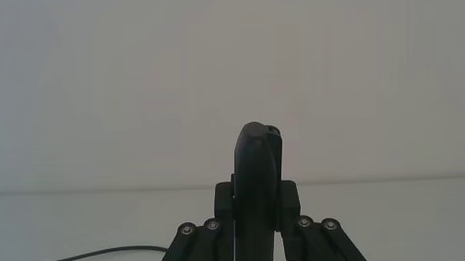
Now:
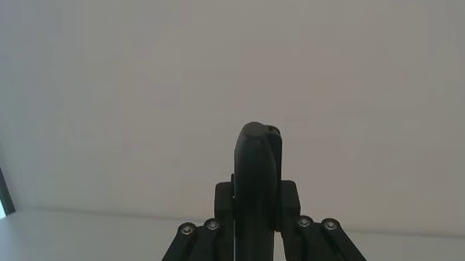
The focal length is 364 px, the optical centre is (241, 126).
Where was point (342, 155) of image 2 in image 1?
[276, 116]
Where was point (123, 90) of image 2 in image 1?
[52, 62]
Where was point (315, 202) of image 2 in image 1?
hidden
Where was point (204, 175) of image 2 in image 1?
[145, 145]
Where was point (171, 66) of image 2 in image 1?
[100, 35]
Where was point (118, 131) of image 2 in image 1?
[51, 105]
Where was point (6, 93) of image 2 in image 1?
out of view
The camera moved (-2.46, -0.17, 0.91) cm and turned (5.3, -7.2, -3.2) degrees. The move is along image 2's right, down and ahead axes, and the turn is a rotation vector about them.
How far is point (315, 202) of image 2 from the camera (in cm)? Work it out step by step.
Match in image 1: hidden, so can't triangulate
Depth by eye ≈ 53.0 cm
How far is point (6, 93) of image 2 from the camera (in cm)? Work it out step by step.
Match in image 1: out of view, so can't triangulate
Depth by eye ≈ 70.2 cm
